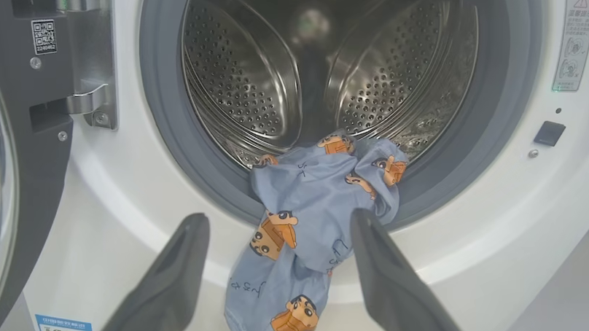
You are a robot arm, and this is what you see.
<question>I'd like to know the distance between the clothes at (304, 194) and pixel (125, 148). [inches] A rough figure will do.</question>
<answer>7</answer>
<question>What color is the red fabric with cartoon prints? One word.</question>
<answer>Blue</answer>
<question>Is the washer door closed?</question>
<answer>No, the door is open.</answer>
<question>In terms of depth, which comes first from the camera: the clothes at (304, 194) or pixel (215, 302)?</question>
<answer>clothes at (304, 194)</answer>
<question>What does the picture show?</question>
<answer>A two-fingered gripper is in front of an open front-loading washing machine with a blue cartoon-print cloth hanging out of its drum.</answer>
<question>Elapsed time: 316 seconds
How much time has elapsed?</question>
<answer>316 seconds</answer>
